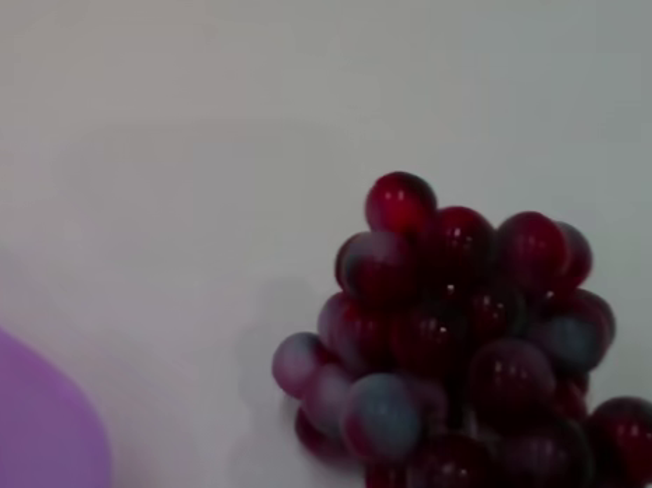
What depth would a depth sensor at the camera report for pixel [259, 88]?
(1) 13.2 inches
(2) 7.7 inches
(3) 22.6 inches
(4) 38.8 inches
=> (1)
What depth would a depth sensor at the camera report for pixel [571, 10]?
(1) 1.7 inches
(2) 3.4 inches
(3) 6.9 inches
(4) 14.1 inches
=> (4)
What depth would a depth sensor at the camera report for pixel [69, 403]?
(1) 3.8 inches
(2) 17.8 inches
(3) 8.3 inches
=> (3)
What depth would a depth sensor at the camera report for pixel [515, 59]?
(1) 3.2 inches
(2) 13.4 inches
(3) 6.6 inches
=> (2)
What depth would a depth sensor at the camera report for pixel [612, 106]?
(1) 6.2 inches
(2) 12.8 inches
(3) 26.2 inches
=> (2)
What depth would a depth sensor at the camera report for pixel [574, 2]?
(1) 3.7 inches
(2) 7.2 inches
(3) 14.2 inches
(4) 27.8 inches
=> (3)
